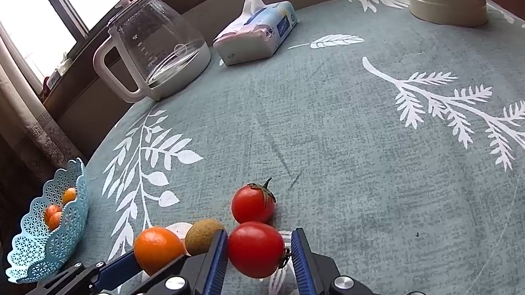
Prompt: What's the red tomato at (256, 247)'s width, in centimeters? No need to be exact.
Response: Roughly 3cm.

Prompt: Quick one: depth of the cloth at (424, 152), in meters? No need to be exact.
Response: 0.14m, roughly.

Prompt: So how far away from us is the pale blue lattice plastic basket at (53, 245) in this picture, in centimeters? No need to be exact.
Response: 19cm, roughly.

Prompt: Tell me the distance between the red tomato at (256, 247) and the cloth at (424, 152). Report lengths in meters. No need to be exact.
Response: Estimated: 0.12m.

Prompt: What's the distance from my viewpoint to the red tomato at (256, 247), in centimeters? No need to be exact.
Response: Somewhere near 11cm.

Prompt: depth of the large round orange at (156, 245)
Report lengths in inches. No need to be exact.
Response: The camera is 6in from the large round orange at (156, 245).

